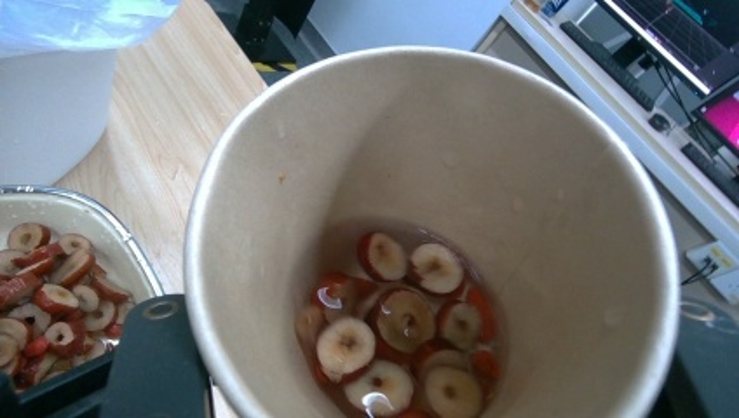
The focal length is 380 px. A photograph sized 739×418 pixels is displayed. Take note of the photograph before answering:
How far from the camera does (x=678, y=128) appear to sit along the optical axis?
143.3 centimetres

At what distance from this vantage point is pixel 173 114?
421mm

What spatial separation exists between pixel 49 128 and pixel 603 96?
49.82 inches

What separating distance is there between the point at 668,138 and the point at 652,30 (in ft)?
1.51

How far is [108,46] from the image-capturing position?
205 millimetres

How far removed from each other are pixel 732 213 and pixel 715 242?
11.1cm

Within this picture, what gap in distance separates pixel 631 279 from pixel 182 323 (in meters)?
0.08

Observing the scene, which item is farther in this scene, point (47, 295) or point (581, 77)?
point (581, 77)

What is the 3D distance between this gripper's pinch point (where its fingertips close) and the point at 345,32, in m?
1.79

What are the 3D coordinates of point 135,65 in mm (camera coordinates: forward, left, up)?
(433, 269, 165)

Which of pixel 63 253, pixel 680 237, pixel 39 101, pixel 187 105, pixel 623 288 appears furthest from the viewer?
pixel 680 237

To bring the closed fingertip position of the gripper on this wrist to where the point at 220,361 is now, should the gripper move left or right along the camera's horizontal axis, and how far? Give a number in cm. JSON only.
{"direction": "left", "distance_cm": 3.0}

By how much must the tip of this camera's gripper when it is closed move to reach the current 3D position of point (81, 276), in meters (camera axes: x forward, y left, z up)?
(0.070, 0.149, -0.026)

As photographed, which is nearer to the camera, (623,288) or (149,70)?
(623,288)

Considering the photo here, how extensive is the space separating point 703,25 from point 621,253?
1744mm

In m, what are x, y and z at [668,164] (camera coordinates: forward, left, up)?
(1.033, -0.825, 0.121)

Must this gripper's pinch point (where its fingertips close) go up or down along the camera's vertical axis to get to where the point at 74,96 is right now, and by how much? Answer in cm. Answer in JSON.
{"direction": "up", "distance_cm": 8.6}

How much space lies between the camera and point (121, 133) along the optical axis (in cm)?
37.5

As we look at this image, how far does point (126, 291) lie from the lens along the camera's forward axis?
19.9 centimetres

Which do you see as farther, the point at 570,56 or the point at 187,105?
the point at 570,56

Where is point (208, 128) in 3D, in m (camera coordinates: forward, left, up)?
(0.436, 0.185, 0.093)

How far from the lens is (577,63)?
1.16m

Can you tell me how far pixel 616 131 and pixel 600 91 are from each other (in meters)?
0.14

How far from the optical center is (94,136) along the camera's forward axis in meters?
0.34

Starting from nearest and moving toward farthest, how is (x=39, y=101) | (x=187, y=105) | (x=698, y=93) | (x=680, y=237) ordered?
1. (x=39, y=101)
2. (x=187, y=105)
3. (x=680, y=237)
4. (x=698, y=93)

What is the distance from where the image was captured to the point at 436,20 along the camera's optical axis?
4.634 feet

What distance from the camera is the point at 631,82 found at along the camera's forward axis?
4.245 feet
